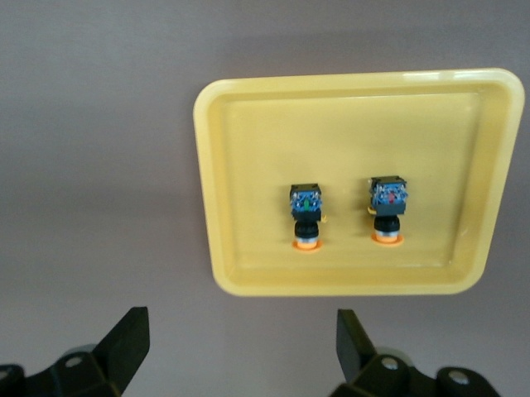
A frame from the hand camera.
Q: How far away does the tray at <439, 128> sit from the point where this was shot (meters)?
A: 0.353 m, roughly.
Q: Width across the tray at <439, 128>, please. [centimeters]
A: Around 33.2 cm across.
